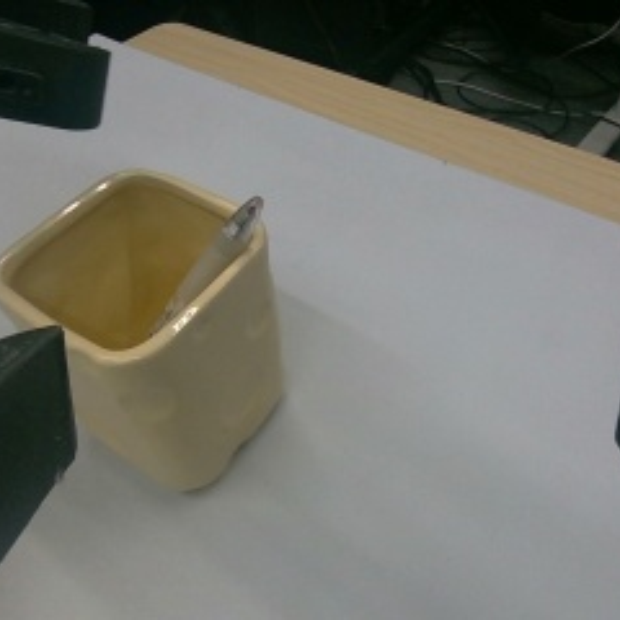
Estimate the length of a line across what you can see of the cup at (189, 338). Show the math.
Physical size ~ 12.6 cm
Opposite edges: (86, 190), (254, 431)
Size in pixels = sqrt((254 - 86)**2 + (431 - 190)**2) = 294 px
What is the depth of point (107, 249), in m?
0.242
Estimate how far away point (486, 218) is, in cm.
36.1
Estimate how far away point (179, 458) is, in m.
0.223
